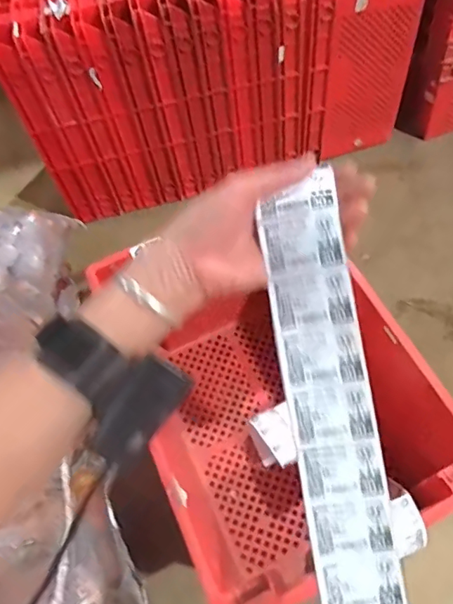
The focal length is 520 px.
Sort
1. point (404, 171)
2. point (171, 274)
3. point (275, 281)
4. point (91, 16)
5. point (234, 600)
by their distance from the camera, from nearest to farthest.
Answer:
point (171, 274)
point (275, 281)
point (234, 600)
point (91, 16)
point (404, 171)

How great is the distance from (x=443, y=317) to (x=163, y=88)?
0.98 m

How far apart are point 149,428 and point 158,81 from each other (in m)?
1.21

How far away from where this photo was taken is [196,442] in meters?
1.08

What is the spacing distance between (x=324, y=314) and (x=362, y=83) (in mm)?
1352

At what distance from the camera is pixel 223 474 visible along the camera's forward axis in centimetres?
104.9

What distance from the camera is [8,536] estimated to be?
0.49m

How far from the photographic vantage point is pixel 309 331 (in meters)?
0.37

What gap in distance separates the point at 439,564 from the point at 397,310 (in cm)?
64.3

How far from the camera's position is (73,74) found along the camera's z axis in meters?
1.26

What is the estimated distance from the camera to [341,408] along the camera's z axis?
14.61 inches

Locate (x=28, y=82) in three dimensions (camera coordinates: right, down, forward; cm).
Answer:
(-47.0, -52.3, 125.1)

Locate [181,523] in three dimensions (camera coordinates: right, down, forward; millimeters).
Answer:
(-61, 304, 718)

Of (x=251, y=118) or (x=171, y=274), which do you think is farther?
(x=251, y=118)

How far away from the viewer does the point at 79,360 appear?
0.32m

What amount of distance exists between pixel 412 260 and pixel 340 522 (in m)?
1.22

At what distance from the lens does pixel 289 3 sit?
4.157ft

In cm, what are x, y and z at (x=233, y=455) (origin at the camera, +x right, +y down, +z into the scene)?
(1.6, 31.7, 107.1)

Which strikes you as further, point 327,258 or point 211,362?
point 211,362

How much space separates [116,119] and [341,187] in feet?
3.87

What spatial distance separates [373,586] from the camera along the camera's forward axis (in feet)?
1.22

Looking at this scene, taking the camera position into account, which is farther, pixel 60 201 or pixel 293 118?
pixel 60 201

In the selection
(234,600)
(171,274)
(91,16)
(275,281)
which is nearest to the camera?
(171,274)
